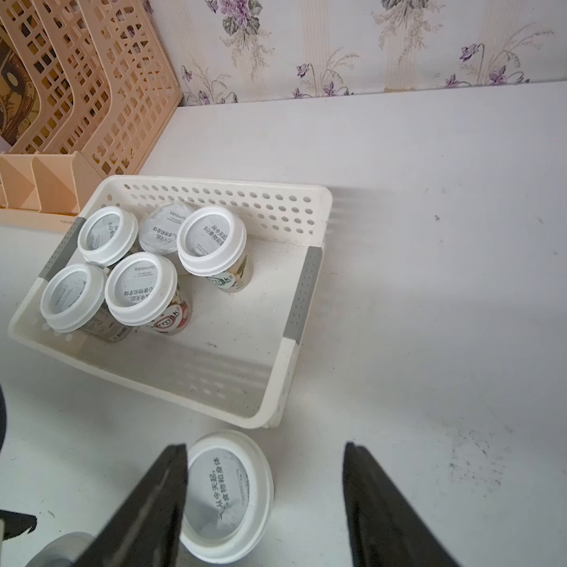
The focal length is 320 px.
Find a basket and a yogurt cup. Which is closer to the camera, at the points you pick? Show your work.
Basket: at (219, 369), depth ~ 33.0 cm
Yogurt cup: at (213, 254), depth ~ 29.9 cm
Compare the depths: 29.9 < 33.0
Closer: yogurt cup
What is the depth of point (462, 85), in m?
0.461
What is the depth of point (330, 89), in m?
0.524
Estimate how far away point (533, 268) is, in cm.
29.9
